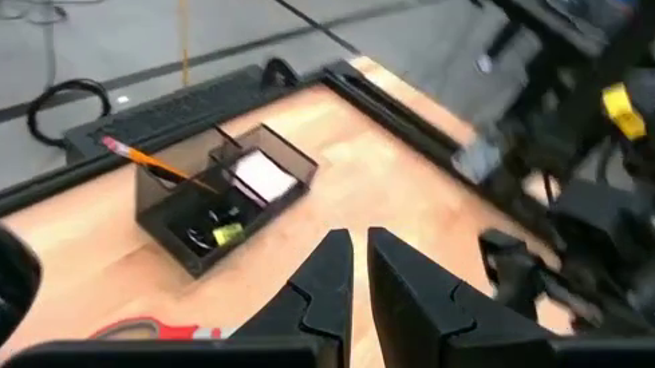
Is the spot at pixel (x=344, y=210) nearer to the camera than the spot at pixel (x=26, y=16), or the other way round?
The spot at pixel (x=344, y=210)
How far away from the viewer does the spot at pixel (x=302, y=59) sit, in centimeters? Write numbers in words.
Two hundred fifty-seven centimetres
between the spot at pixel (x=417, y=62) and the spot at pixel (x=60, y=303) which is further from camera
The spot at pixel (x=417, y=62)
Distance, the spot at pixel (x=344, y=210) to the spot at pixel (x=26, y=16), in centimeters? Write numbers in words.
Two hundred thirty centimetres
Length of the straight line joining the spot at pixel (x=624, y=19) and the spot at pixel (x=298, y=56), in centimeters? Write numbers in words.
Two hundred twenty centimetres
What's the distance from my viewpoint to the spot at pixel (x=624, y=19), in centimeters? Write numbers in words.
Fifty-three centimetres
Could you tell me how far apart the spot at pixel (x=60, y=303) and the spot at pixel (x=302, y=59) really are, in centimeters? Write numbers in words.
Two hundred thirty-four centimetres
